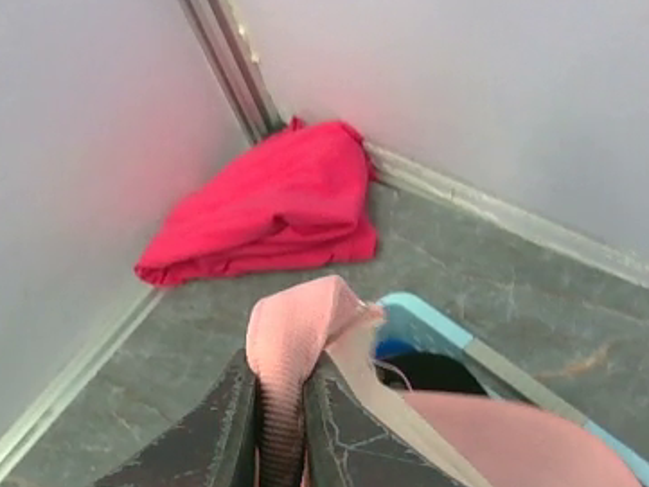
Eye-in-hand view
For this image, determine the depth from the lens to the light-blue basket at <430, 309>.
approximately 44.0 centimeters
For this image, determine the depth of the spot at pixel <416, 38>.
approximately 50.3 centimeters
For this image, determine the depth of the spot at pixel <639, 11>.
approximately 37.1 centimeters
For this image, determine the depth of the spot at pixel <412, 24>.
approximately 49.6 centimeters
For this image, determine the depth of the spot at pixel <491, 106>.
approximately 50.1 centimeters
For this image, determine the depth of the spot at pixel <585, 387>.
approximately 46.9 centimeters
